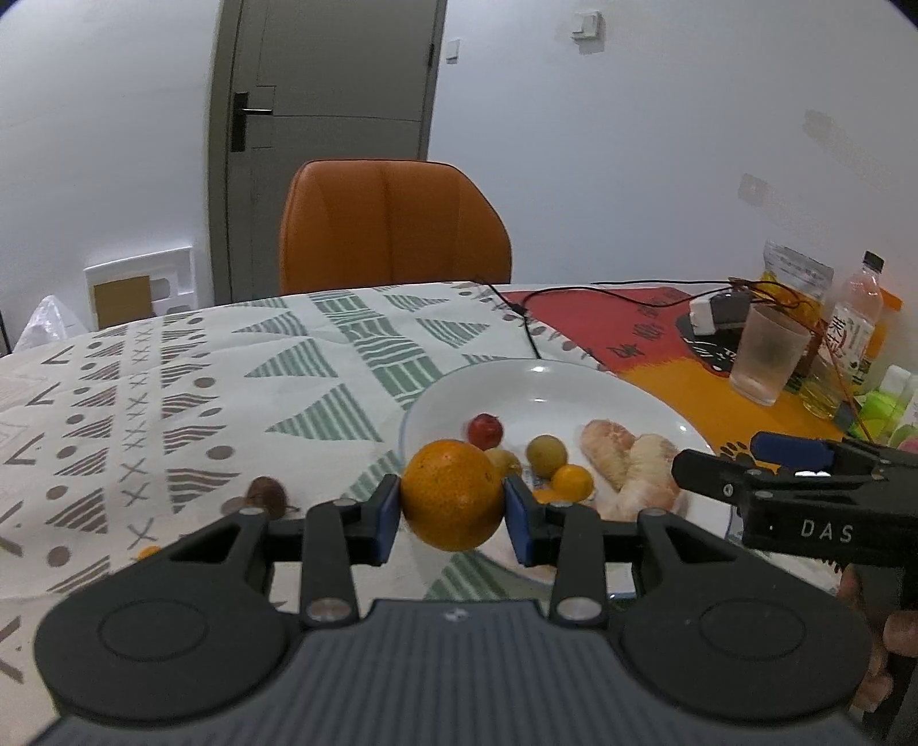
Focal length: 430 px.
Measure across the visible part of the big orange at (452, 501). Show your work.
Physical span ≈ 3.6 cm
Endpoints: (452, 440), (452, 551)
Span in the image = 551 - 440 = 111 px
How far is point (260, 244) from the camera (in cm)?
144.4
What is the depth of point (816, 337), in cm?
45.4
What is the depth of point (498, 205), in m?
1.29
